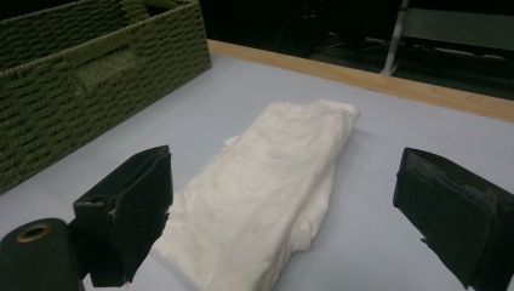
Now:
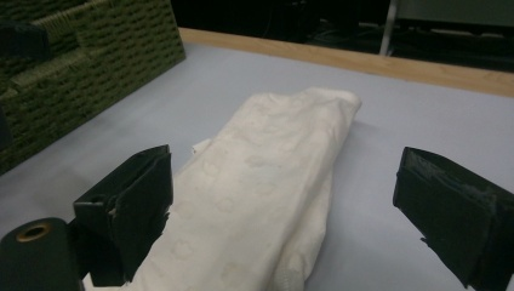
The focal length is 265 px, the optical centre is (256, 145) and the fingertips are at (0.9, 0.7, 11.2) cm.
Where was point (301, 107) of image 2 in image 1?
[311, 114]
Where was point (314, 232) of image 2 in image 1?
[320, 206]
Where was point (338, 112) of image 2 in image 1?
[341, 120]
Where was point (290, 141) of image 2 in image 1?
[303, 140]
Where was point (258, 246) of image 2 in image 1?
[278, 213]
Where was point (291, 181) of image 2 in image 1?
[303, 169]
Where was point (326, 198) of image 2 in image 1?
[329, 184]
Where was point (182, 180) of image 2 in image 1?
[217, 166]
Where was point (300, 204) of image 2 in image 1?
[310, 185]
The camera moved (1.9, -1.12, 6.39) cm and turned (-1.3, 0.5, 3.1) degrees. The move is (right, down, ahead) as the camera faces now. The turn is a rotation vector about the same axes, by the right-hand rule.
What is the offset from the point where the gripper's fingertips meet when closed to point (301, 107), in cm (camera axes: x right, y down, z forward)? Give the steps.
In image 1: (311, 114)
Lens distortion: small
Without the rotation = (311, 114) rotated by (1.3, -0.5, -3.1) degrees = (307, 105)
Shift in x = 307 − 301 = 6 px, too small to triangulate
Estimated depth ≈ 26.2 cm
Right of the camera = (x − centre x) × depth ÷ focal length = (301 − 256) × 26.2 ÷ 265 = 4.4 cm
Down from the camera = (y − centre y) × depth ÷ focal length = (107 − 145) × 26.2 ÷ 265 = -3.8 cm
From the fingertips = (right, down, depth) − fingertips = (4.4, -3.8, 26.2) − (0.9, 0.7, 11.2) = (3.5, -4.5, 15.0) cm
Would the fingertips close on that exact spot? no
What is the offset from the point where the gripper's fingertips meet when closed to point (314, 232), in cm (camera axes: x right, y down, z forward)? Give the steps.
In image 1: (320, 206)
Lens distortion: small
Without the rotation = (320, 206) rotated by (1.3, -0.5, -3.1) degrees = (320, 196)
Shift in y = 196 − 232 = -36 px
Pixels from centre = 196 − 145 = 51 px
Depth = (focal length × move down − pixels from centre × move ahead) ÷ shift = (265 × (-1.12) − 51 × 6.39) ÷ (-36) = (-296.8 − 325.89) ÷ (-36) = -622.69 ÷ (-36) = 17.3 cm
Right of the camera = (x − centre x) × depth ÷ focal length = (314 − 256) × 17.3 ÷ 265 = 3.8 cm
Down from the camera = (y − centre y) × depth ÷ focal length = (232 − 145) × 17.3 ÷ 265 = 5.7 cm
From the fingertips = (right, down, depth) − fingertips = (3.8, 5.7, 17.3) − (0.9, 0.7, 11.2) = (2.9, 5.0, 6.1) cm
Would the fingertips close on that exact spot? no
